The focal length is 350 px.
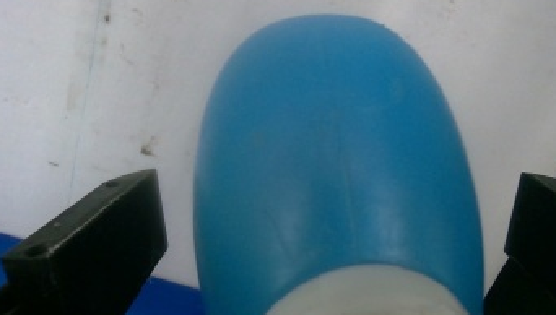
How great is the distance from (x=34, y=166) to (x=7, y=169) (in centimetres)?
1.7

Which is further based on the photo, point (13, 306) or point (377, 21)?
point (377, 21)

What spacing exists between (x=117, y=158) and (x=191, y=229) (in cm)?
6.3

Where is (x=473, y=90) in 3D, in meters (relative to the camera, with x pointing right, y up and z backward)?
(0.119, 0.041, -0.207)

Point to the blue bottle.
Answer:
[337, 163]

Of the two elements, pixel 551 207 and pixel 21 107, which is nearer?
pixel 551 207

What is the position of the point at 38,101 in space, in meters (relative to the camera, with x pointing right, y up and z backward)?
(-0.138, 0.032, -0.213)

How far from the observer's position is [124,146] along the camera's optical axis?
8.65 inches

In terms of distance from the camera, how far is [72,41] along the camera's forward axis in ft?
0.67

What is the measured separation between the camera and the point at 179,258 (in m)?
0.24

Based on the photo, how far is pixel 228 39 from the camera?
20.2 centimetres

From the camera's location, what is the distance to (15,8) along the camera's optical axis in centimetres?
20.0

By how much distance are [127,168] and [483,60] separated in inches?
8.84

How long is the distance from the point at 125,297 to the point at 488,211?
0.23 metres

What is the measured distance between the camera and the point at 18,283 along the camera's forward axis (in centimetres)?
6.0

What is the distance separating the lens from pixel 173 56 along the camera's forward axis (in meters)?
0.20

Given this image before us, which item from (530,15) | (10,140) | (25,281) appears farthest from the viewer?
(10,140)

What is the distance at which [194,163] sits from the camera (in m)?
0.22
